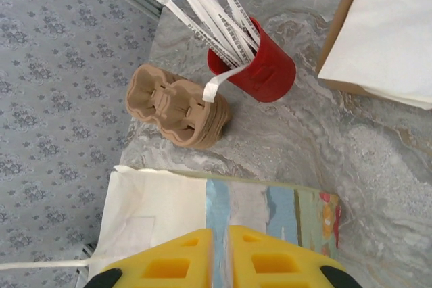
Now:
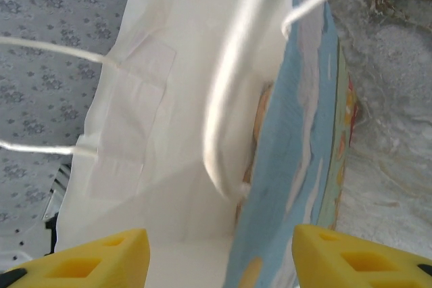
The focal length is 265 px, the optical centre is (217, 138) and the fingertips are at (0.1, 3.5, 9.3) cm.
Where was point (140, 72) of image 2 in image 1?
[124, 250]
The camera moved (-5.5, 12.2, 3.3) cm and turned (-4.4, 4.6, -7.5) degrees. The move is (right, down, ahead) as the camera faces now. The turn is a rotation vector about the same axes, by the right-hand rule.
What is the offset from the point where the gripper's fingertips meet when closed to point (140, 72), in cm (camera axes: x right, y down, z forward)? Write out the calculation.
Same point in image 1: (124, 250)
Lens distortion: small
With the camera's turn undone = (124, 250) rotated by (4.4, -4.6, 7.5) degrees = (90, 216)
Shift in y = 216 - 72 = 144 px
Pixels from centre = 216 - 138 = 78 px
Depth = (focal length * move down - pixels from centre * move ahead) / shift = (265 * 12.2 - 78 * 3.3) / 144 = (3233 - 257.4) / 144 = 2975.6 / 144 = 20.7 cm
Right of the camera = (x - centre x) * depth / focal length = (140 - 217) * 20.7 / 265 = -6.0 cm
Down from the camera = (y - centre y) * depth / focal length = (72 - 138) * 20.7 / 265 = -5.2 cm
Offset = (right, down, depth) - fingertips = (-6.0, -5.2, 20.7) - (0.1, 3.5, 9.3) = (-6.1, -8.7, 11.4) cm
Between the fingers? no
